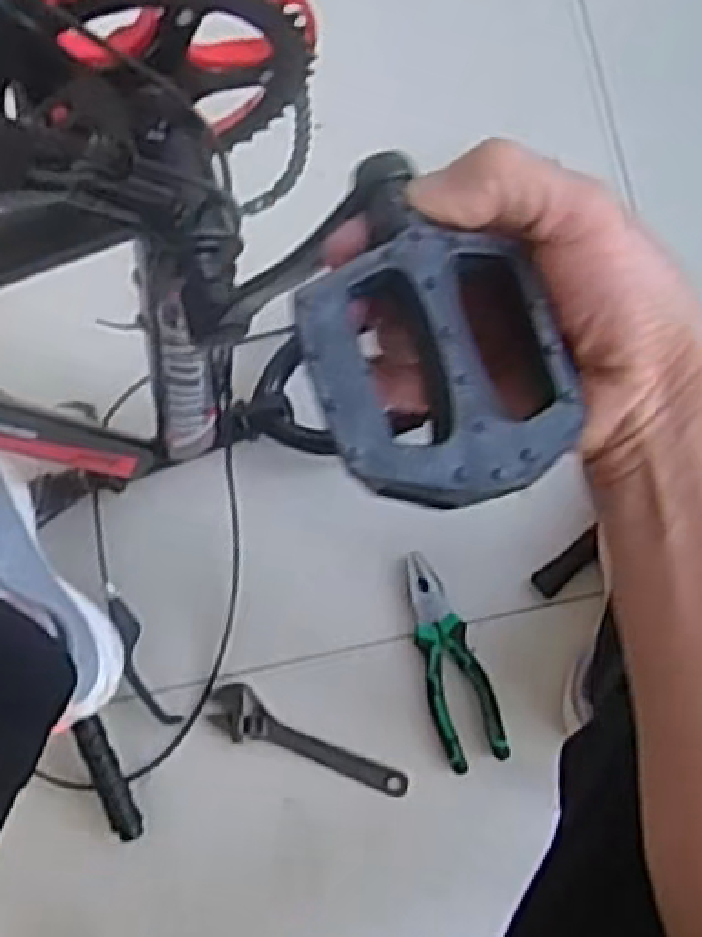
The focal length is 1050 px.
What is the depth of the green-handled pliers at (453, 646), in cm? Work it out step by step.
Edges: (429, 564), (493, 756)
Actual span across the line of sight ≈ 17.8 cm
Span in pixels = √((493 − 429)² + (756 − 564)²) = 202 px
Depth = focal length × actual span / span in pixels = 1050 × 17.8 / 202 = 92.5 cm
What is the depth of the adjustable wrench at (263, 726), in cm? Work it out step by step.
Edges: (212, 692), (397, 797)
Actual span across the line of sight ≈ 18.9 cm
Span in pixels = √((397 − 212)² + (797 − 692)²) = 213 px
Depth = focal length × actual span / span in pixels = 1050 × 18.9 / 213 = 93.2 cm
